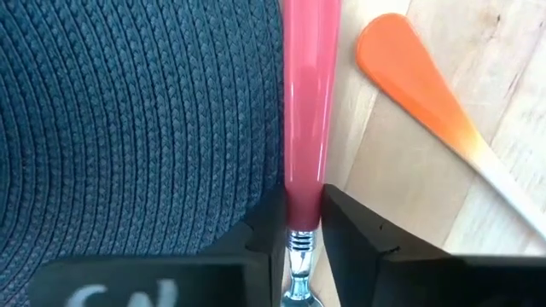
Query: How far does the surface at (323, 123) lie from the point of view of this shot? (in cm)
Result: 8.7 cm
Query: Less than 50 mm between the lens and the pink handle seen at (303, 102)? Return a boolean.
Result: False
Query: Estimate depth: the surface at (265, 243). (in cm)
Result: 6.3 cm
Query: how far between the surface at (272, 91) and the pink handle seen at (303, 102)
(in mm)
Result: 21 mm
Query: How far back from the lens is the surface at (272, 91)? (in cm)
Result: 10.2 cm
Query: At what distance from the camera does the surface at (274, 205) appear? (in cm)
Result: 8.2 cm
